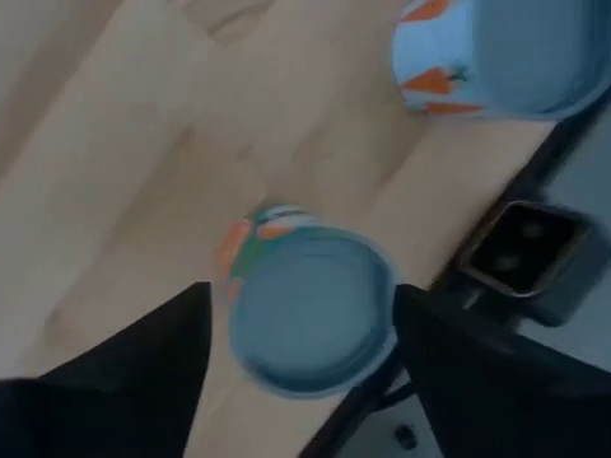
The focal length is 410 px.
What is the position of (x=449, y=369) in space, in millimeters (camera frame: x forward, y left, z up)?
(83, -28, -28)

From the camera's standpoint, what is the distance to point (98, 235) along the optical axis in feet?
0.572

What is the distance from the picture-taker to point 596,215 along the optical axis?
0.836 feet

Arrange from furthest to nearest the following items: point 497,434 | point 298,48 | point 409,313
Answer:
point 298,48 → point 409,313 → point 497,434

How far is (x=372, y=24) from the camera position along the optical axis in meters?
0.189

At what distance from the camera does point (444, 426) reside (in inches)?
3.33

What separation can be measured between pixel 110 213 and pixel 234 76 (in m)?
0.080

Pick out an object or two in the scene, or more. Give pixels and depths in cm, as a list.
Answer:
- can [309,309]: 15.3 cm

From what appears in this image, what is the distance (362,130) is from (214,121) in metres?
0.070

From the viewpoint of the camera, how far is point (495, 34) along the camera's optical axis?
0.488 feet

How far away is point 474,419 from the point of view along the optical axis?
7.6 cm

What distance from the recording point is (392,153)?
20.7cm

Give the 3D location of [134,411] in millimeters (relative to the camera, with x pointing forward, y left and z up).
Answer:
(56, 24, -26)

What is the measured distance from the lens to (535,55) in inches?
6.14

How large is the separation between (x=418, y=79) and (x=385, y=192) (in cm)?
5.6

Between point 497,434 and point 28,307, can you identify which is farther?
point 28,307

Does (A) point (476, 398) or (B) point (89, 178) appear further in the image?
(B) point (89, 178)

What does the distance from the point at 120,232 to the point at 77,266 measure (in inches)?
0.96
